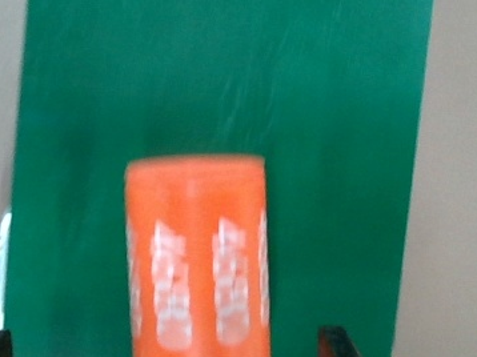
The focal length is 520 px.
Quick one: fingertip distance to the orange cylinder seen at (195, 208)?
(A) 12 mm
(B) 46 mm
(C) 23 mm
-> B
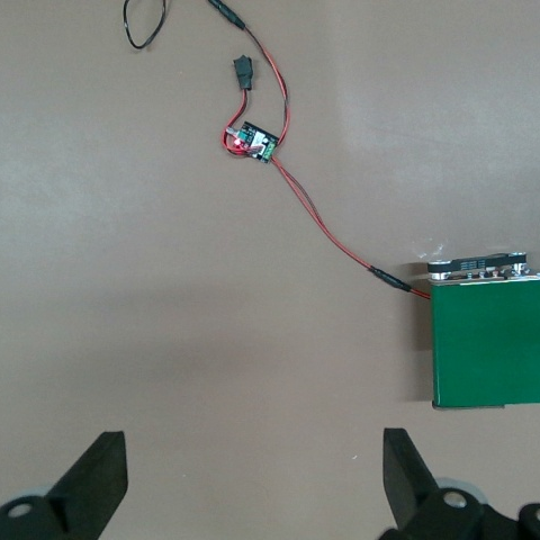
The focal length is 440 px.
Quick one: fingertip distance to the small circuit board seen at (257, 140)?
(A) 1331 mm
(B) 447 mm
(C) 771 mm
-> B
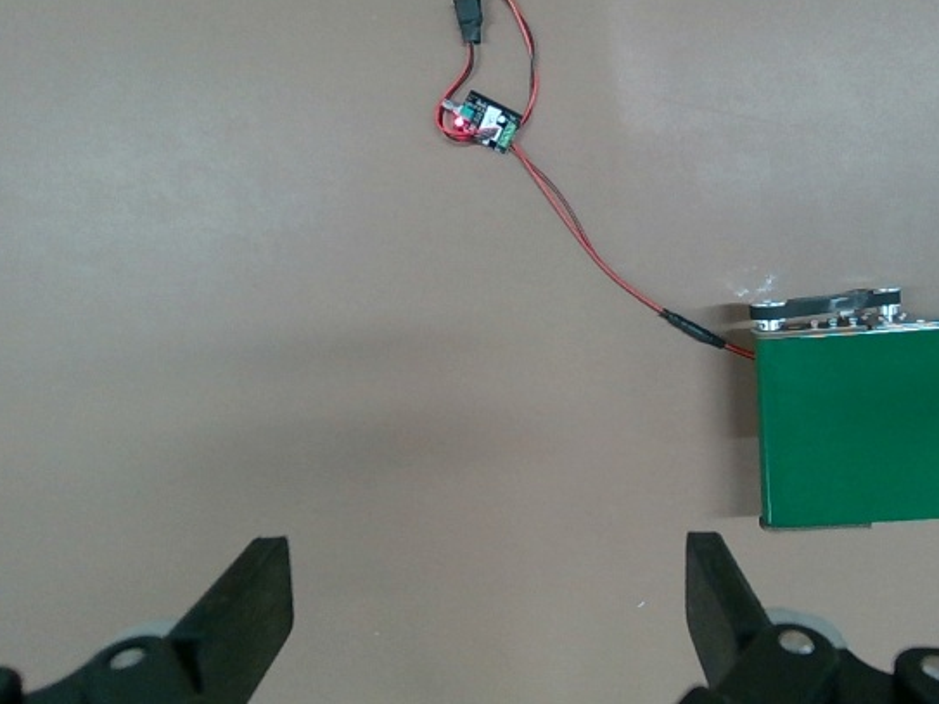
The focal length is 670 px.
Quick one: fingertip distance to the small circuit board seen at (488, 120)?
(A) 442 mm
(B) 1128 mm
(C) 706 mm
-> A
